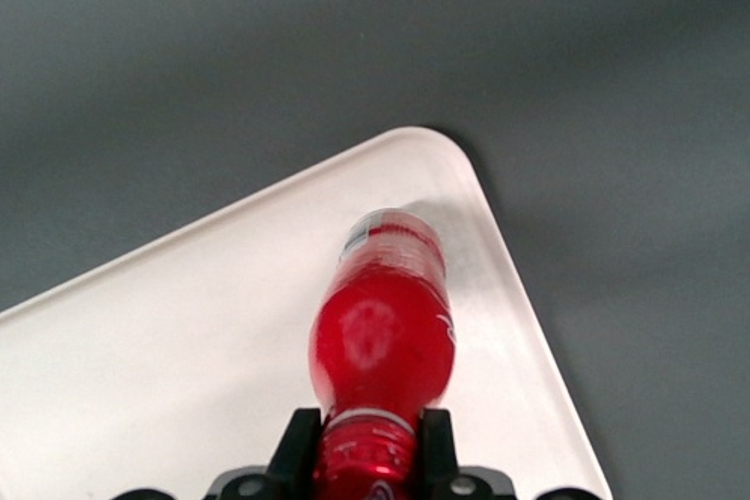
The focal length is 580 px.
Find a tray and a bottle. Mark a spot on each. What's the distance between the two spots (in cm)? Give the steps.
Tray: pixel (154, 371), depth ≈ 34.4 cm
Bottle: pixel (381, 339), depth ≈ 17.2 cm
Difference in the image plane ≈ 14.9 cm
Depth difference = 34.4 − 17.2 = 17.2 cm
Distance = √(difference in the image plane² + depth difference²) = √(14.9² + 17.2²) = 22.8 cm
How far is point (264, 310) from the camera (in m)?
0.33
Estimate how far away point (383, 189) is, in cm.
31.5
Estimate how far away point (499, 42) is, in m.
0.30
